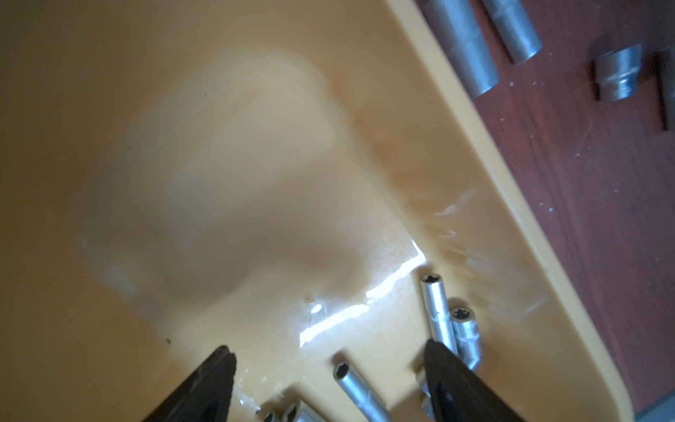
<question>Where is the long socket at 350,380 relative to my fingertips, in my own frame, in inches? Answer in JSON. Use signs: + is right and down and forward.</question>
<answer>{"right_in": 0.4, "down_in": 1.9, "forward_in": 0.7}</answer>
